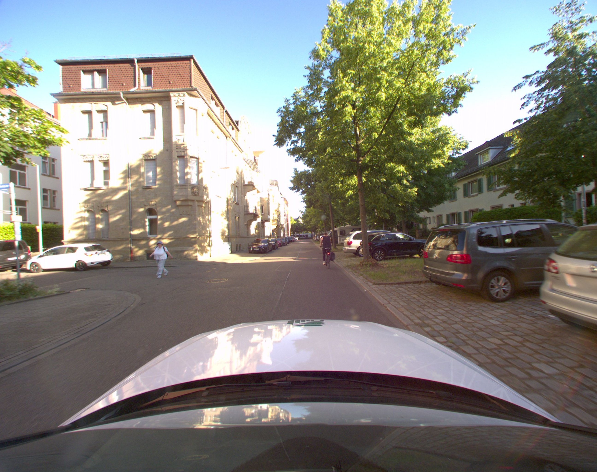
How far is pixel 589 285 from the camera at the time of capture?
103 inches

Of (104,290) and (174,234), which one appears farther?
(174,234)

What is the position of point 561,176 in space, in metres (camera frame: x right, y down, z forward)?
(8.83, -1.95, 7.61)

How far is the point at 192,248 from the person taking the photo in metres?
16.0

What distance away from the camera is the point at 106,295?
22.1ft

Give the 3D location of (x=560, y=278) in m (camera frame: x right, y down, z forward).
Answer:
(3.36, 0.57, 2.92)

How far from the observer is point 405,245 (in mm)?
12248

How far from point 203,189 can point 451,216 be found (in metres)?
25.3

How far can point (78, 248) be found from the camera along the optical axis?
12.8m

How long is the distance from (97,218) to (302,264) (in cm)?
1550

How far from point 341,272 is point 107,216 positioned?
17.5 meters

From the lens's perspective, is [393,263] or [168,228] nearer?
[393,263]

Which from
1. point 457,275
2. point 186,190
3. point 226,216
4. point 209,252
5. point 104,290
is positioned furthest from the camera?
point 226,216

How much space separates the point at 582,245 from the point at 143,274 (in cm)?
1399

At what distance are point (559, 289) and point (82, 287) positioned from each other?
42.9 feet

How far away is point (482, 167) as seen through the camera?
848 cm

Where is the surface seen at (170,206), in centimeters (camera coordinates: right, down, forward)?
(-951, -200, 1604)

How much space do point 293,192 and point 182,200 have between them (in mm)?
11141

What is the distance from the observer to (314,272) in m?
8.95

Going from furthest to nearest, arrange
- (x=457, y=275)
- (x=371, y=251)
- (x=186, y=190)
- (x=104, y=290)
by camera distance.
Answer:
(x=186, y=190)
(x=371, y=251)
(x=104, y=290)
(x=457, y=275)

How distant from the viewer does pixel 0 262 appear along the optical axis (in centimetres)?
1276

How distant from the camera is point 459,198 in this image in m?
23.4
